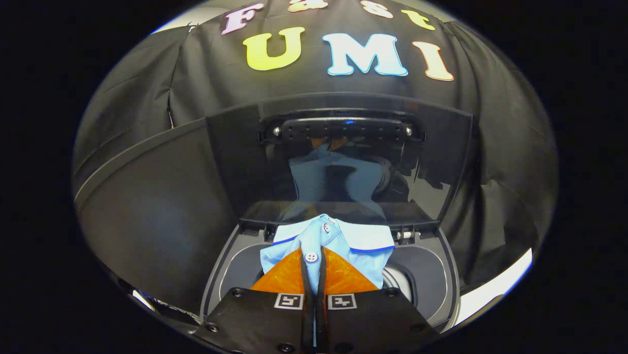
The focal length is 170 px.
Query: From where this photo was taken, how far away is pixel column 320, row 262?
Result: 10.8 centimetres
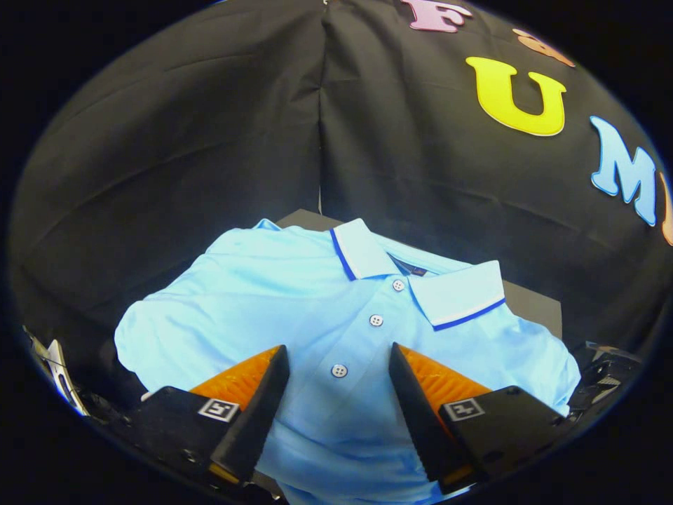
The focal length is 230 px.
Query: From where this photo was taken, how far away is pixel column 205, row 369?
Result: 11.5 centimetres
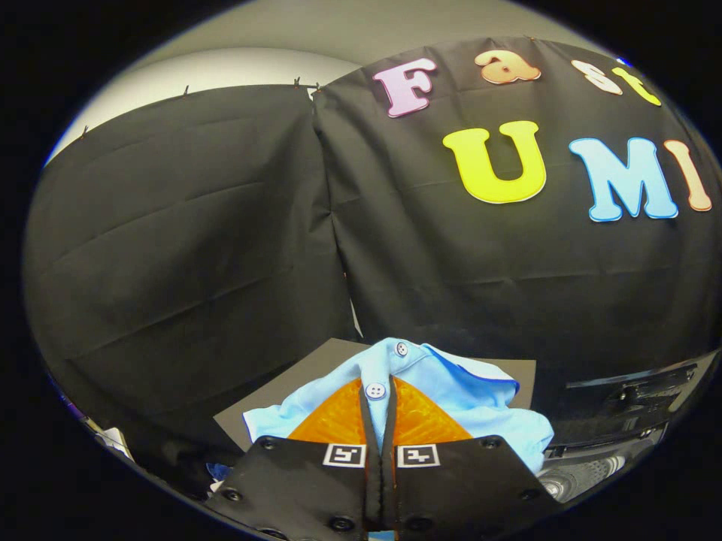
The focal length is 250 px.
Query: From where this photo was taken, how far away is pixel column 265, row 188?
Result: 74.2 centimetres
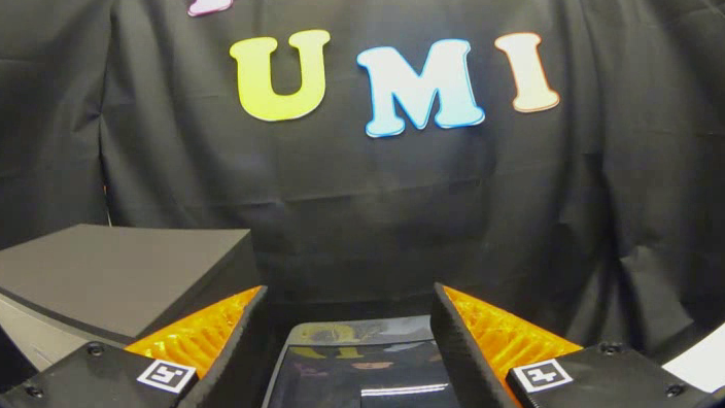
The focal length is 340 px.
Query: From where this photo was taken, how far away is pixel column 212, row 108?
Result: 91.3 centimetres
